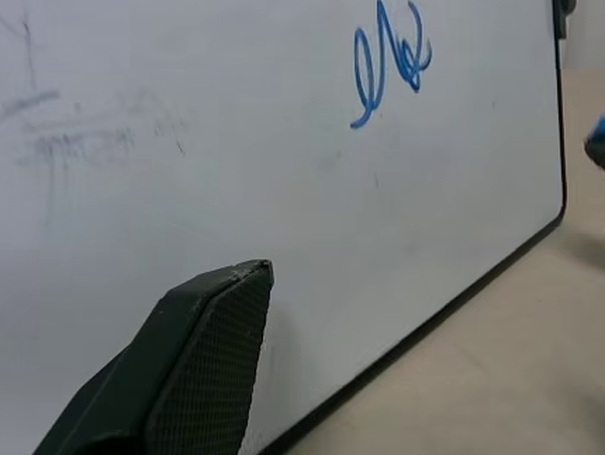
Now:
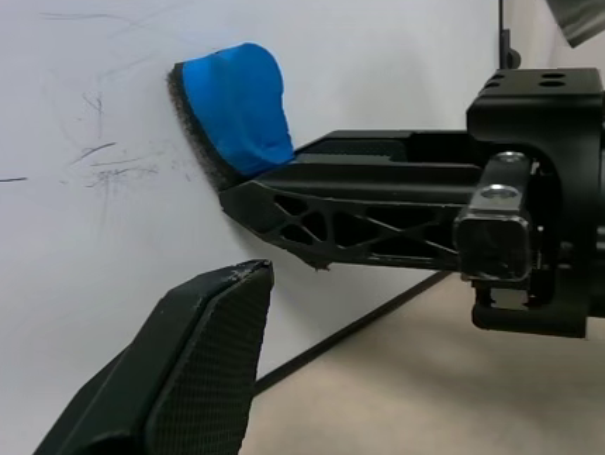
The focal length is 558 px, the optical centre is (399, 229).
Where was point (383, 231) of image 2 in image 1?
moved
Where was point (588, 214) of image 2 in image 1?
moved
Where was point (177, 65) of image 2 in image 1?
moved
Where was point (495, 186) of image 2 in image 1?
moved
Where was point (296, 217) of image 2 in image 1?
moved
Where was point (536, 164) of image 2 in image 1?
moved
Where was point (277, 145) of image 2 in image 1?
moved
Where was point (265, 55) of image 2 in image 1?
moved
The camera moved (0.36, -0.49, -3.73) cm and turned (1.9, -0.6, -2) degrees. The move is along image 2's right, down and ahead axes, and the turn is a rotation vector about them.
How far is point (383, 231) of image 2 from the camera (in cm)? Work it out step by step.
Same point in image 1: it moved, so can't triangulate
Depth by eye: about 12.7 cm
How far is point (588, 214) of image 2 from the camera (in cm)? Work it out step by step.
Same point in image 1: it moved, so can't triangulate
Depth by eye: about 11.0 cm
